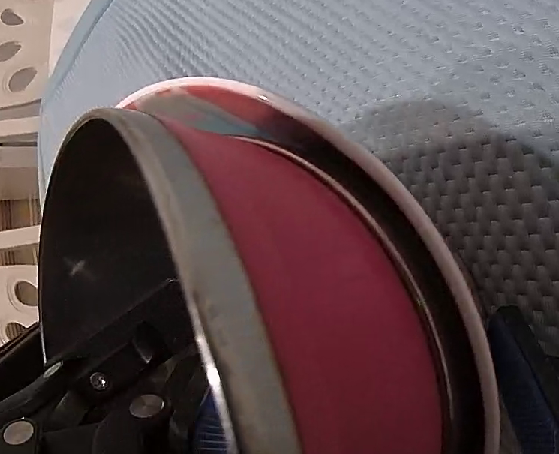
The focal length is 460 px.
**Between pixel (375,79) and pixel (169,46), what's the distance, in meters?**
~0.135 meters

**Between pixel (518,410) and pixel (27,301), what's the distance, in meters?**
~0.603 meters

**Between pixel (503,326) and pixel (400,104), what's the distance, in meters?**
~0.067 meters

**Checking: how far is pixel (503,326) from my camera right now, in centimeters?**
~9.3 centimeters

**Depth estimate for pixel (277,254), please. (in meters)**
~0.066 meters

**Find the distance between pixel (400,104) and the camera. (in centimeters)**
~12.4 centimeters

